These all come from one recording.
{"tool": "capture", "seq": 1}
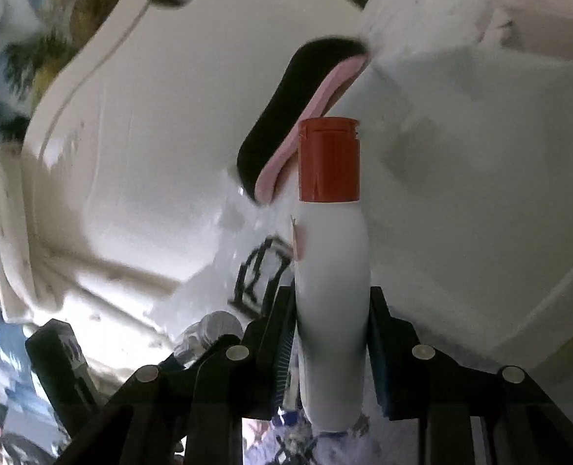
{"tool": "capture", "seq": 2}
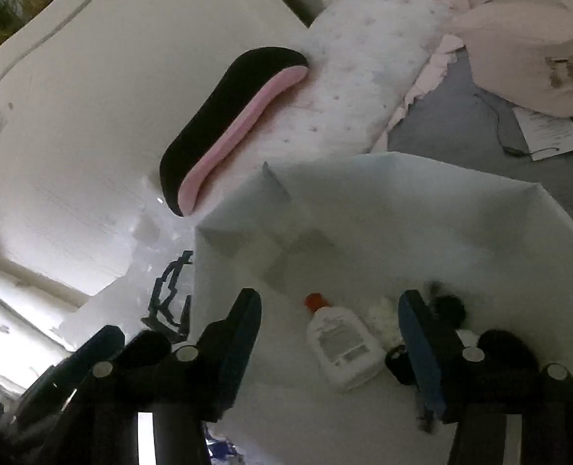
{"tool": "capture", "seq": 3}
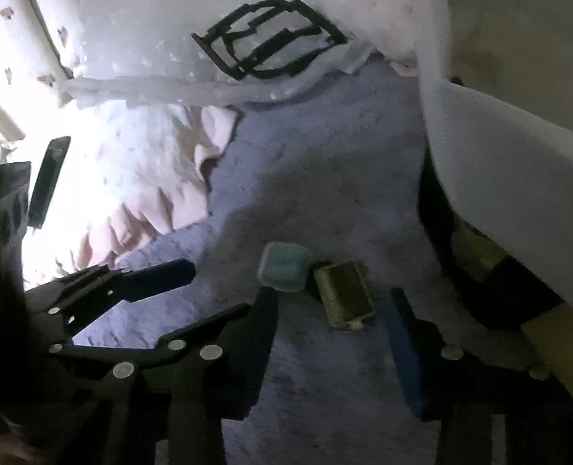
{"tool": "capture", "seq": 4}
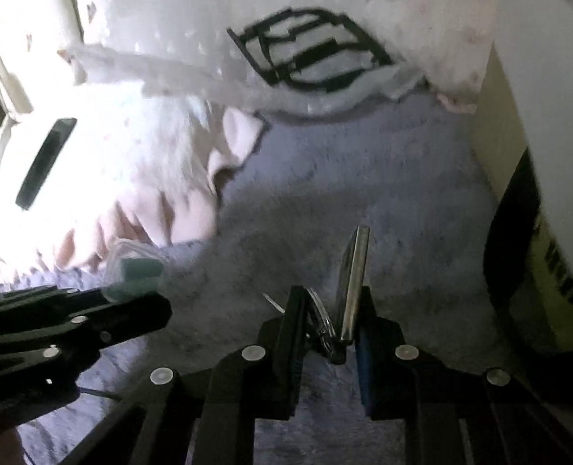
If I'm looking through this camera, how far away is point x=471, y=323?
5.4 in
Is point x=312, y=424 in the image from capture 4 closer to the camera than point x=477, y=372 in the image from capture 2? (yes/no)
No
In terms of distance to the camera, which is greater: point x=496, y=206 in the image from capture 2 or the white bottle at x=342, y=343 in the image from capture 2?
The white bottle at x=342, y=343 in the image from capture 2
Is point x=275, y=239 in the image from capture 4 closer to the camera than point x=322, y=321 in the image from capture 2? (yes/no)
Yes
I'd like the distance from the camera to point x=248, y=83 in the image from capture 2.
17.6 in
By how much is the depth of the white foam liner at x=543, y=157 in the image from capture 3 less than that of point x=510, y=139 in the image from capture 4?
3.7 in
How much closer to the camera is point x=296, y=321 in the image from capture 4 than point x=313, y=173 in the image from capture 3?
6.3 in
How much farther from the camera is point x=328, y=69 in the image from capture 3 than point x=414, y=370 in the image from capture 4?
9.0 in
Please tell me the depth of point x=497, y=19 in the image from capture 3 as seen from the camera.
6.2 in
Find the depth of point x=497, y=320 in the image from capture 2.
7.2 in
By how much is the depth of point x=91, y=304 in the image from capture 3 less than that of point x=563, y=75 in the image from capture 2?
1.1 in
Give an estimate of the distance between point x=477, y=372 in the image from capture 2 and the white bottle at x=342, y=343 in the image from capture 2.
9.0 in
